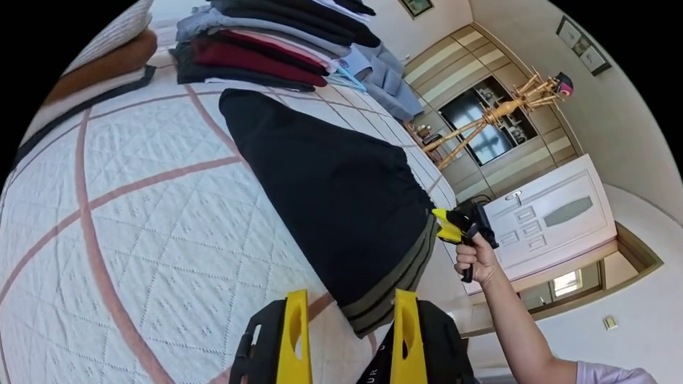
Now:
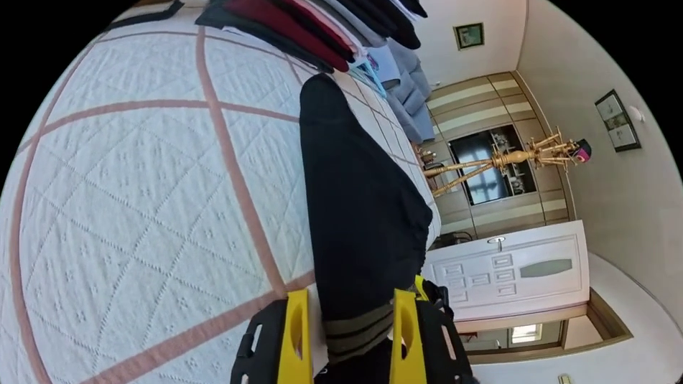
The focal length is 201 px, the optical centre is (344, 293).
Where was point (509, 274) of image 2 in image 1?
[535, 226]
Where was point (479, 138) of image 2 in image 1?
[466, 98]
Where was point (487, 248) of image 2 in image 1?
[507, 206]
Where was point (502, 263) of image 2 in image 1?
[525, 217]
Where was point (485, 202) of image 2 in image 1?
[493, 159]
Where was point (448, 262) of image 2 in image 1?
hidden
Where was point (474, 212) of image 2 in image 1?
[485, 172]
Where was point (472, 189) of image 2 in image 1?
[476, 150]
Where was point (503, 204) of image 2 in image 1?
[511, 157]
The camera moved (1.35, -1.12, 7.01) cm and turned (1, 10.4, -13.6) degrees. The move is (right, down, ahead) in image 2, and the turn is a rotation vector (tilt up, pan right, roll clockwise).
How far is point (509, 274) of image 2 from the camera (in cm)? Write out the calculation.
Same point in image 1: (535, 226)
Lens distortion: too large to triangulate
Depth: about 216.9 cm
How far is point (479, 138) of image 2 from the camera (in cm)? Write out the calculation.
Same point in image 1: (466, 98)
Lens distortion: too large to triangulate
Depth: about 287.3 cm
